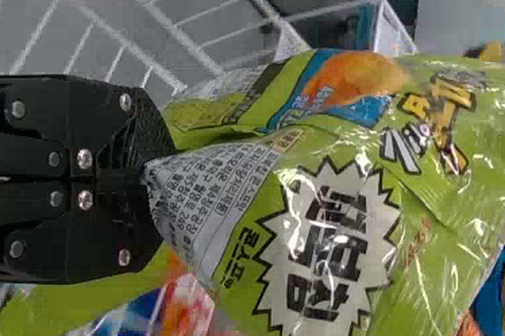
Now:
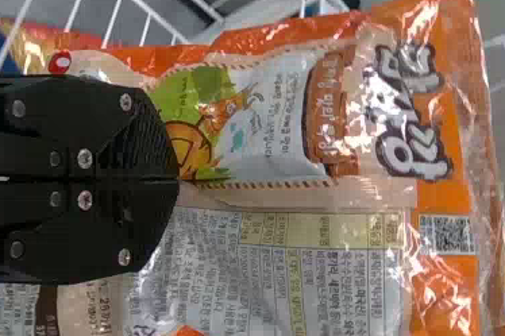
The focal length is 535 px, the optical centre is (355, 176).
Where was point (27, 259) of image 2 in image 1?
on the gripper
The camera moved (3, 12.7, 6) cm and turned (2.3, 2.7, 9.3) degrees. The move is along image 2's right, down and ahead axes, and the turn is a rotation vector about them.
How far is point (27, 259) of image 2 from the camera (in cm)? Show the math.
In image 1: it moves with the camera, so can't triangulate
Estimated depth ≈ 11.3 cm
